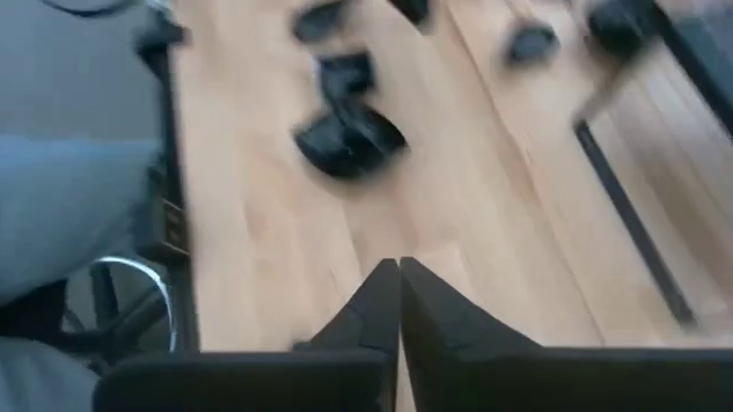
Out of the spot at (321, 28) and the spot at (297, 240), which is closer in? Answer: The spot at (297, 240).
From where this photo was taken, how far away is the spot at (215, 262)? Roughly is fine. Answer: About 0.34 meters.
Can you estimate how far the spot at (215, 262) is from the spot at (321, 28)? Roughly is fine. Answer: About 0.29 meters.
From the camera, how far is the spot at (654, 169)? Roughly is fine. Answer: About 0.37 meters.
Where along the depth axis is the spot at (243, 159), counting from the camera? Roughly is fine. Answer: About 0.38 meters.
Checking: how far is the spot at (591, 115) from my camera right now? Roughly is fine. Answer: About 0.40 meters.
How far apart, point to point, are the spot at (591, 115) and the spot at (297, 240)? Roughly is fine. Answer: About 0.33 meters.
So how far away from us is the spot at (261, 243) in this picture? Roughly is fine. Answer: About 0.35 meters.
